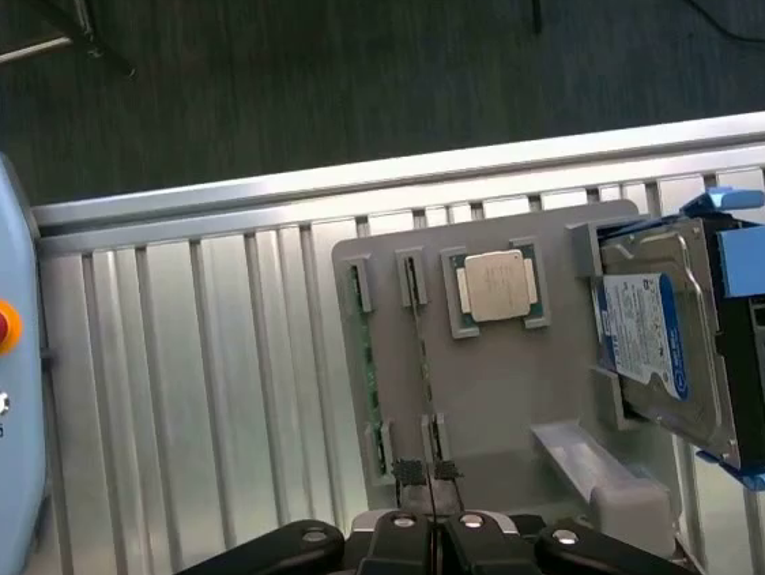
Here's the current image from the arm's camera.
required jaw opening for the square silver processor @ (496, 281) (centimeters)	4.9
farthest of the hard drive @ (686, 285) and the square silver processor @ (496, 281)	square silver processor
